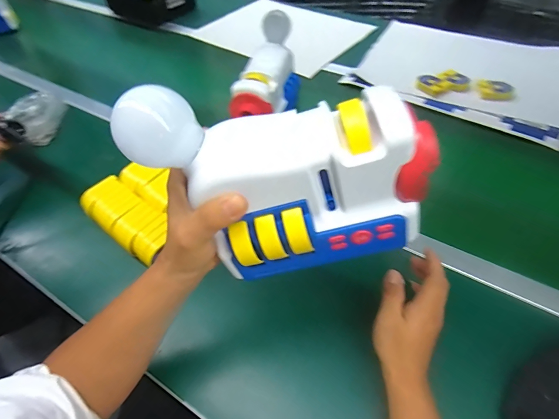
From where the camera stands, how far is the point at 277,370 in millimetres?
482

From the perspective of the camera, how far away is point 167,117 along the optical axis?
0.795 ft

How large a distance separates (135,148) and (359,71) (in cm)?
74.2

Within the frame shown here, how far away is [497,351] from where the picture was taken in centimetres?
41.3

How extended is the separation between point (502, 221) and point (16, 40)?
157.4 centimetres

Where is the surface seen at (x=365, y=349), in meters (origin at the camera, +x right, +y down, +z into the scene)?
(0.119, 0.193, 0.453)

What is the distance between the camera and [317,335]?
48.4 centimetres

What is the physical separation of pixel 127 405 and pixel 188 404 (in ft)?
0.264

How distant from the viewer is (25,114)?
2.560 feet

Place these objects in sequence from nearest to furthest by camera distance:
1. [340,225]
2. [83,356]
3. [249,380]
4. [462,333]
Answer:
[340,225] < [83,356] < [462,333] < [249,380]

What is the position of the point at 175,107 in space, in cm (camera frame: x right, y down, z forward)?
(-7.7, -7.5, 24.2)

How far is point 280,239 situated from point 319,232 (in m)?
0.035

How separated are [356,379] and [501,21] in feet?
3.607

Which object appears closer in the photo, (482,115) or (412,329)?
(412,329)

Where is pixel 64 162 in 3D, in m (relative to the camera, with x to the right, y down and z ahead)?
(-0.455, -0.100, 0.696)

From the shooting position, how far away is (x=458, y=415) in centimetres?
39.2

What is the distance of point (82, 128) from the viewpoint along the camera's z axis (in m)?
0.729

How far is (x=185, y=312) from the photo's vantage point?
490 millimetres

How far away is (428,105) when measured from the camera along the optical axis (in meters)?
0.749

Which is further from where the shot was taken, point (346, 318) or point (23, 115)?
point (23, 115)

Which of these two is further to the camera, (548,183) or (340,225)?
(548,183)

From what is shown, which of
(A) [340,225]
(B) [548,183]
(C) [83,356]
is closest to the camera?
(A) [340,225]

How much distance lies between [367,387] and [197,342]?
0.249 meters
